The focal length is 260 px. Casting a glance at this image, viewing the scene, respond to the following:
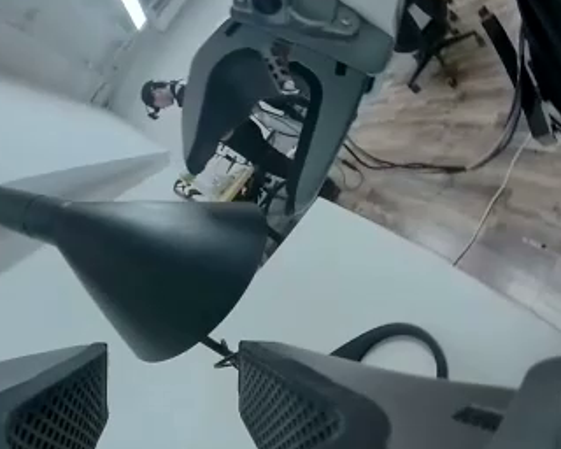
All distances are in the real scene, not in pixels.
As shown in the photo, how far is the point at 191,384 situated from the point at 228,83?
2.176 feet

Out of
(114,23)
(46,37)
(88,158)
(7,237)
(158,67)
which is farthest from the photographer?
(158,67)

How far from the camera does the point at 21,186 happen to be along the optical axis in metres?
0.50

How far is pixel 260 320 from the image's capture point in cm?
59.2

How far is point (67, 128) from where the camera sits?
1146 mm

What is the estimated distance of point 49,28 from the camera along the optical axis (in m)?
1.60

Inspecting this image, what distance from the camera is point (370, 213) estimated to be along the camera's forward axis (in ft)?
5.79

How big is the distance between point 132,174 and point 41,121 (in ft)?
2.96

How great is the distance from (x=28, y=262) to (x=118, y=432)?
486 mm

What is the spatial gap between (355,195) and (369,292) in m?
1.65

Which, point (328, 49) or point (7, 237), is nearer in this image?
point (328, 49)

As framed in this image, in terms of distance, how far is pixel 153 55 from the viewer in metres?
3.58

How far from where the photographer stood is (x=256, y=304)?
0.64 meters

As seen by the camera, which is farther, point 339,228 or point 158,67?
point 158,67

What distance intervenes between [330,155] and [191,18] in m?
4.99

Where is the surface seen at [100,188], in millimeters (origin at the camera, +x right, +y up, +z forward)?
(-938, 196, 1175)

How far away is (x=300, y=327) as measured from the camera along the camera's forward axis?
1.597ft

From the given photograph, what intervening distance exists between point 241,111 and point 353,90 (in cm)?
8.6

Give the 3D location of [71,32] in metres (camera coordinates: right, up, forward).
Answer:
(-2.167, 2.288, 1.936)

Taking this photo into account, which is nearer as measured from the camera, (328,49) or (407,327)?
(328,49)

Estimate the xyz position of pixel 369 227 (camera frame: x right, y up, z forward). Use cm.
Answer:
(16.0, -0.5, 50.7)

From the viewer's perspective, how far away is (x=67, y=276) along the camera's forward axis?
0.56 meters

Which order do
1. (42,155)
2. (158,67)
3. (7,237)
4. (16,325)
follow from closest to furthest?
(16,325)
(7,237)
(42,155)
(158,67)
